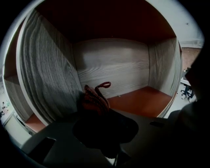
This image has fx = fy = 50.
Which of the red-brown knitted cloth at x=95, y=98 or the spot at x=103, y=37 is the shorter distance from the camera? the red-brown knitted cloth at x=95, y=98
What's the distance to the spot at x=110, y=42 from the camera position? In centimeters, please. ~12.7 centimeters
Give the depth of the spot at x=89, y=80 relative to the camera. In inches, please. ~6.1 inches
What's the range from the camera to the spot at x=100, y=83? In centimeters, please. ~16.4 centimeters
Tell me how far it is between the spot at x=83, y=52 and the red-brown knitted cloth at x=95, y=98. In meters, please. ~0.134 meters
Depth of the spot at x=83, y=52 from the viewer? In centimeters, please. ~12.5 centimeters
